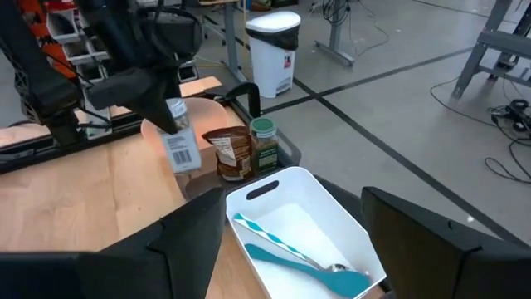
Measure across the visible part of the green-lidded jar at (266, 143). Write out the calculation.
Actual size ≈ 4.4 cm
Endpoints: (253, 146), (278, 142)
Size in the image = √((278 − 253)² + (146 − 142)²) = 25 px
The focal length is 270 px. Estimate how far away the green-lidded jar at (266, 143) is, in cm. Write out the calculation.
Distance from the camera = focal length × actual size / size in the image = 270 × 4.4 / 25 = 47.5 cm
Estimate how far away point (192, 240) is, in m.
0.072
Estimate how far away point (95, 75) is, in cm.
195.5
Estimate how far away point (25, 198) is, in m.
0.488
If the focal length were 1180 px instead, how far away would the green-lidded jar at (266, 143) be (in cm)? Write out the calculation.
Distance from the camera = focal length × actual size / size in the image = 1180 × 4.4 / 25 = 207.7 cm
